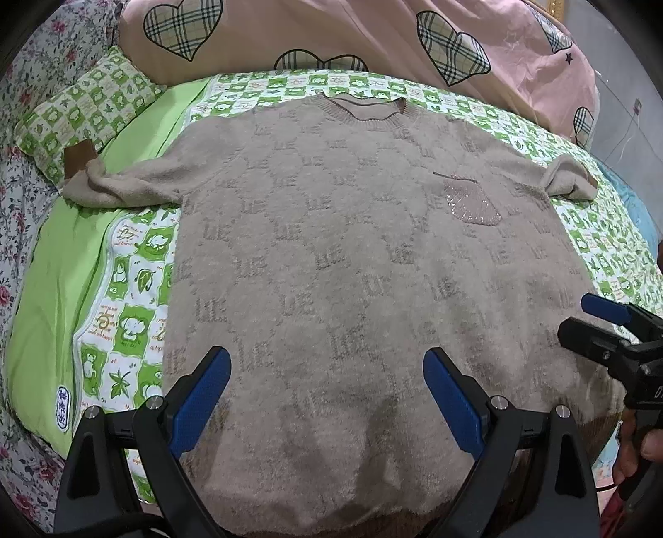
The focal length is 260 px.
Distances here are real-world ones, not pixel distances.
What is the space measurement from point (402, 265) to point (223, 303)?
5.81 inches

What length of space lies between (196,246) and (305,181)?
0.128 meters

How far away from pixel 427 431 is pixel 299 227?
195 mm

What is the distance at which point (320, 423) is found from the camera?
0.151 metres

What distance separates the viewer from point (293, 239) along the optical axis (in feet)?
0.712

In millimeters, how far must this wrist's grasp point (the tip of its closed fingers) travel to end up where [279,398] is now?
64

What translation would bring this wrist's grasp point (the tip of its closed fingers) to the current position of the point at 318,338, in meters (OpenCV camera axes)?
(-0.005, 0.008, 0.047)

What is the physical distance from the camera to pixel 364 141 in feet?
0.958

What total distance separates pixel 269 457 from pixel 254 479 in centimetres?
2.2

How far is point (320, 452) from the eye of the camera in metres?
0.141

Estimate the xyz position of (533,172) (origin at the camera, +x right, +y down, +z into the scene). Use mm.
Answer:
(310, -159, 265)

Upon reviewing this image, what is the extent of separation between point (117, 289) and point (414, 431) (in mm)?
314

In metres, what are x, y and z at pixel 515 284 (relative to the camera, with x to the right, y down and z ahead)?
(0.174, 0.006, 0.190)

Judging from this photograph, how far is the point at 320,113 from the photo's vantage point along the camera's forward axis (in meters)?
0.326

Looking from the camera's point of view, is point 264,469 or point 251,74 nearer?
point 264,469

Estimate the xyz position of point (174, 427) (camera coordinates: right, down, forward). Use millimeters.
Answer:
(-49, 48, 62)

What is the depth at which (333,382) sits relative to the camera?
16.3 cm

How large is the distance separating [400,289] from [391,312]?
0.068 ft

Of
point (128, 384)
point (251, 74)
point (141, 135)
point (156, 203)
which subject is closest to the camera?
point (128, 384)

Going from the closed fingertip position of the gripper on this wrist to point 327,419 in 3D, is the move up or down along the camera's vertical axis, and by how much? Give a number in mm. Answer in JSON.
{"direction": "down", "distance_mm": 60}

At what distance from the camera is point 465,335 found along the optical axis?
17.3 centimetres

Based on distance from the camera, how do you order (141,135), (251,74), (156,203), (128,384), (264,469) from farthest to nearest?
(251,74)
(141,135)
(156,203)
(128,384)
(264,469)

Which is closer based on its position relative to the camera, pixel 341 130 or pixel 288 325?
pixel 288 325

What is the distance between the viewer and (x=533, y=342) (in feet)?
0.533

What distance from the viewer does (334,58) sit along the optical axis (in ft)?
1.479

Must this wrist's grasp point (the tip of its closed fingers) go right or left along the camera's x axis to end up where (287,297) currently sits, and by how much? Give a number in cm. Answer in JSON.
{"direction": "left", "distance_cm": 2.9}
